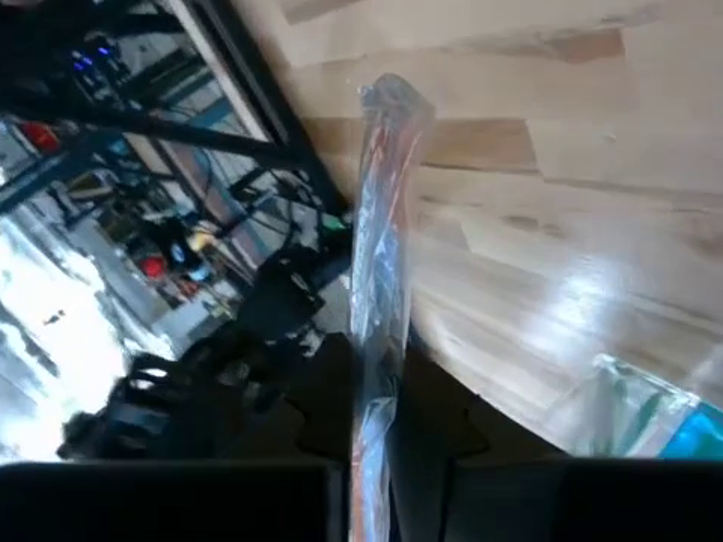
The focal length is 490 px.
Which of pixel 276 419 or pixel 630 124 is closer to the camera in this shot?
pixel 276 419

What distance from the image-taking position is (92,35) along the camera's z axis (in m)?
0.42

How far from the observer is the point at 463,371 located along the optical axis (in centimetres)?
68.3

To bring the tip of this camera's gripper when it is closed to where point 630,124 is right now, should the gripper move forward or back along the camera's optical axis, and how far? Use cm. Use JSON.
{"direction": "forward", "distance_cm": 13.0}

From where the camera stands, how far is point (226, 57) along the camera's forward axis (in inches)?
20.04

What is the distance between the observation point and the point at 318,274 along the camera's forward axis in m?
0.58

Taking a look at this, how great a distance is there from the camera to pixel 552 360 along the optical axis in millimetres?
464

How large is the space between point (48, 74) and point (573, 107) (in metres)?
0.41

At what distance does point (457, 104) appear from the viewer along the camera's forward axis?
32.4cm

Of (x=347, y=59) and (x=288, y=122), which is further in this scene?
(x=288, y=122)

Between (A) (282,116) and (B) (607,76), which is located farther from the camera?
(A) (282,116)

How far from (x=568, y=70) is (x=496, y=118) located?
0.06m

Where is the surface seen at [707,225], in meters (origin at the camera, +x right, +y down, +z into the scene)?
(0.167, -0.022, 0.246)

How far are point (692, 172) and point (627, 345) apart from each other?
0.17 metres

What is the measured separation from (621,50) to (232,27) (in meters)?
0.38

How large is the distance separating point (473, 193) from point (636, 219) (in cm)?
12.4

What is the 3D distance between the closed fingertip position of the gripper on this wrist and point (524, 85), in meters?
0.22

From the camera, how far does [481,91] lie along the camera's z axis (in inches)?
11.82

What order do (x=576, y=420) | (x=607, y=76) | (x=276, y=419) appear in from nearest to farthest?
(x=276, y=419)
(x=607, y=76)
(x=576, y=420)

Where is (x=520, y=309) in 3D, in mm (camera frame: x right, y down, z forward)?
(142, 35, 447)

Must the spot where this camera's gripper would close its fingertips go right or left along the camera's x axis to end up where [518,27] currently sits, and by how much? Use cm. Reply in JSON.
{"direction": "right", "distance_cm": 7.6}

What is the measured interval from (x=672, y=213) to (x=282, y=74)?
14.75 inches

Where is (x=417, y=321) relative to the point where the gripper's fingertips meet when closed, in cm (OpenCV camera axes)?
(7.5, 5.1, 58.2)

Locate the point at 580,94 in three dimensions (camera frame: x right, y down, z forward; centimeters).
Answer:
(10.9, -8.8, 24.9)

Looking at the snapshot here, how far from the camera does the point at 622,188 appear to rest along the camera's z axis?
269 mm

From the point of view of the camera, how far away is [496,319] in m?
0.50

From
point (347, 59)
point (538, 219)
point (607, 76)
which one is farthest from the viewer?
point (347, 59)
